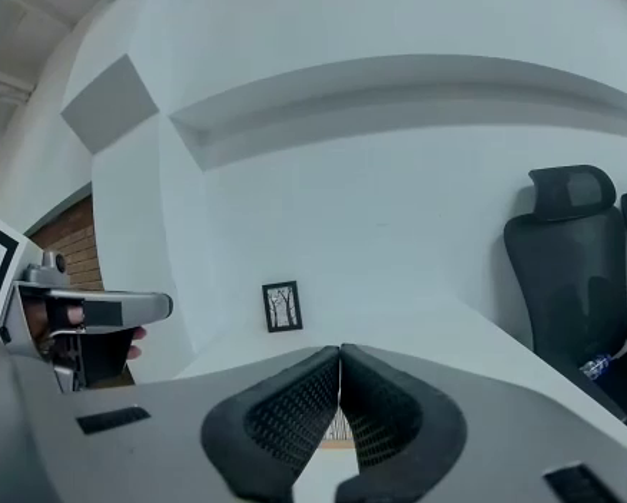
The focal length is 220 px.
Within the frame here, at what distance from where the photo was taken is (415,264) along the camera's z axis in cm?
60.8

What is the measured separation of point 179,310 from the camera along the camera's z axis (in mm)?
556

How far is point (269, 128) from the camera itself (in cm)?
64.4

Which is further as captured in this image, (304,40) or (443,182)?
(443,182)

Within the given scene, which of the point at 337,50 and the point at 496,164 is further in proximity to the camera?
the point at 496,164

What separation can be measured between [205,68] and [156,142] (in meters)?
0.262

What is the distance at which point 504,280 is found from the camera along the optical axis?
0.554 metres

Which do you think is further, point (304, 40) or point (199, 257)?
point (199, 257)

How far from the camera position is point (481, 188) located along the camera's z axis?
540mm

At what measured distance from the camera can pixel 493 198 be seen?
0.536 metres

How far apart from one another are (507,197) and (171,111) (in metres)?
1.096

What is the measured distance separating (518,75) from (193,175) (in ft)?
3.734

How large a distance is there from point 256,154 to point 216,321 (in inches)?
22.12

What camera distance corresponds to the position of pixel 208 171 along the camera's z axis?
700 mm

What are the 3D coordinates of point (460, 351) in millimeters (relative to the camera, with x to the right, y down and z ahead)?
(301, 218, 373)

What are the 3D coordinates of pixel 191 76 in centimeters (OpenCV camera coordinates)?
(-39.0, -51.6, 50.7)

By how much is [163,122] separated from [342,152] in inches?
21.76

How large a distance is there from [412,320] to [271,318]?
0.429 meters

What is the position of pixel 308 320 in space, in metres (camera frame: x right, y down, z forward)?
(-0.019, 0.221, 0.686)

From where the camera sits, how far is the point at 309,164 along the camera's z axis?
634mm

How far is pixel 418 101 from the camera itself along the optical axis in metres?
0.545
